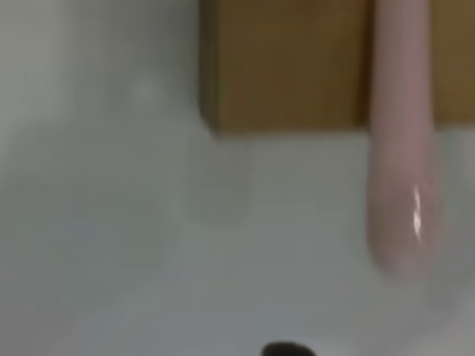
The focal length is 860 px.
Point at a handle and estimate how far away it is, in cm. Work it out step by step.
Pixel: (402, 116)
Edge pixels: (371, 109), (432, 109)
Size in pixels = 432 − 371 = 61 px
Actual size ≈ 1.2 cm
Distance from the camera = focal length × actual size / size in pixels = 860 × 1.2 / 61 = 16.9 cm
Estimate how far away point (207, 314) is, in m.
0.227
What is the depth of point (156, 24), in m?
0.212
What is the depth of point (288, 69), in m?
0.189
